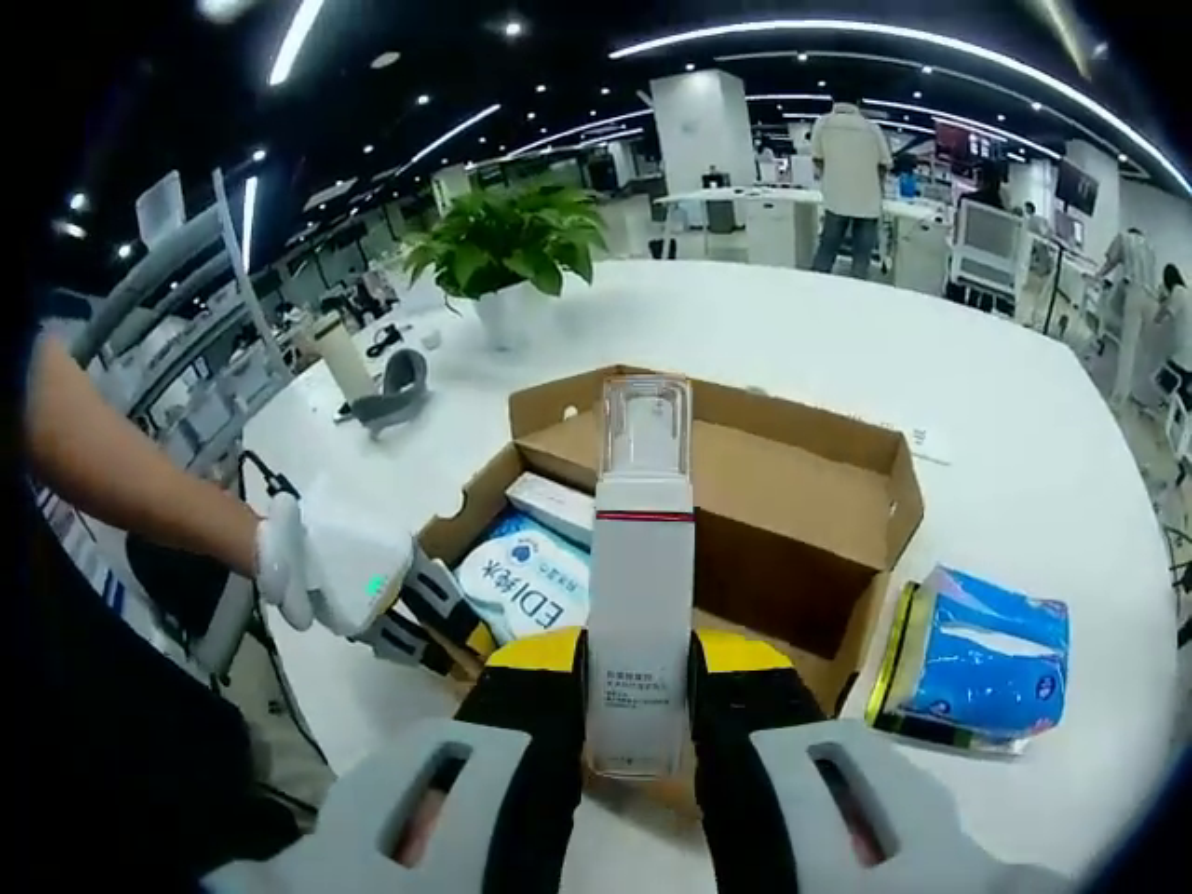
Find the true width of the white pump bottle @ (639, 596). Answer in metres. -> Roughly 0.027 m.
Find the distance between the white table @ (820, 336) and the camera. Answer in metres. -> It's 0.555 m away.
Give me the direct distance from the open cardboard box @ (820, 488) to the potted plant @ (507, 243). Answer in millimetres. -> The distance is about 583 mm.
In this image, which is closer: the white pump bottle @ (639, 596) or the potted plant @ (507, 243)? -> The white pump bottle, I think.
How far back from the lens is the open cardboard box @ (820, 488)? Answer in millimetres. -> Depth: 260 mm.
